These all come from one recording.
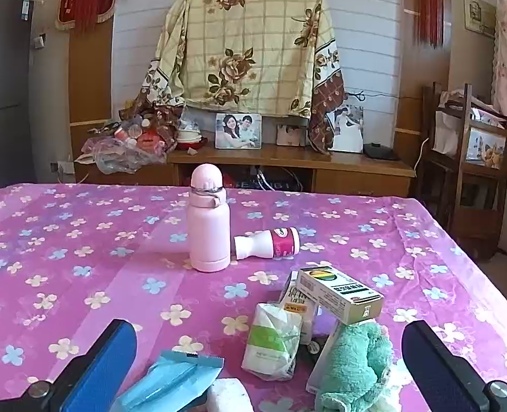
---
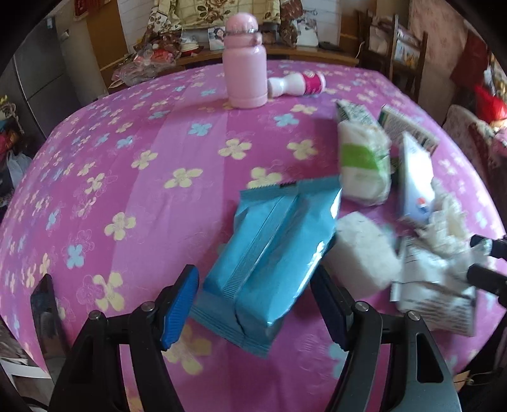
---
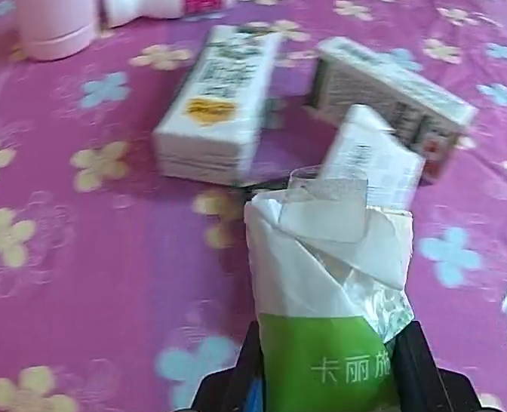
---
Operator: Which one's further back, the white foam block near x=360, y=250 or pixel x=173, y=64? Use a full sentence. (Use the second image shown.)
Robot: Of the white foam block near x=360, y=250 and pixel x=173, y=64, the one sitting further away is pixel x=173, y=64.
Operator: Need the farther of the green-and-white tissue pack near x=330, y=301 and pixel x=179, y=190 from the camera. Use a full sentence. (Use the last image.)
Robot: Comparing pixel x=179, y=190 and the green-and-white tissue pack near x=330, y=301, the more distant object is pixel x=179, y=190.
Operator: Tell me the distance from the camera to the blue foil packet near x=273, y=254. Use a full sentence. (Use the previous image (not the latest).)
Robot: The camera sees the blue foil packet near x=273, y=254 at a depth of 0.112 metres.
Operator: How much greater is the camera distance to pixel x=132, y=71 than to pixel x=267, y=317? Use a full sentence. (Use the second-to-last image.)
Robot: The extra depth of pixel x=132, y=71 over pixel x=267, y=317 is 0.729 metres.
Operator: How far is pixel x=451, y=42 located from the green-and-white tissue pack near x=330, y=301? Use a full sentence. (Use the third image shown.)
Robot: Measured point to point, pixel x=451, y=42 and the green-and-white tissue pack near x=330, y=301 are 0.395 metres apart.
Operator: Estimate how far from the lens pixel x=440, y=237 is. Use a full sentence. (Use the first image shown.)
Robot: The distance between the lens and pixel x=440, y=237 is 0.633 metres.
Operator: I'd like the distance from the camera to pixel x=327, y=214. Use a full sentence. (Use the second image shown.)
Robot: The picture puts pixel x=327, y=214 at a depth of 0.119 metres.
